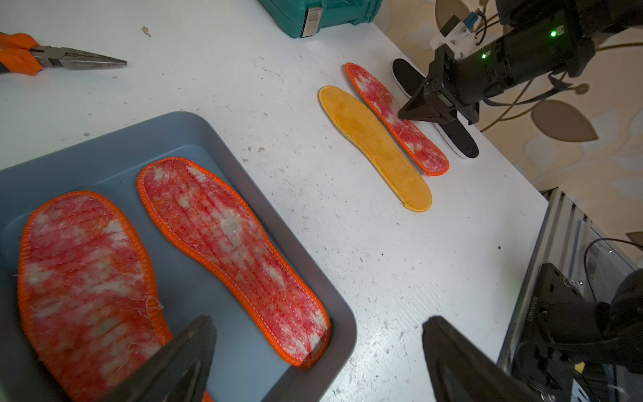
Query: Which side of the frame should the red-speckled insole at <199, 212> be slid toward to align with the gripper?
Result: Right.
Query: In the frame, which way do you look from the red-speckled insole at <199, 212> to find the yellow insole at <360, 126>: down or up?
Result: Up.
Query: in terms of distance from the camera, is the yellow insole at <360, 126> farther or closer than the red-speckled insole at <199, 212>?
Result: Farther.
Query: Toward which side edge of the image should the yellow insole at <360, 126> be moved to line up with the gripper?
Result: Left.
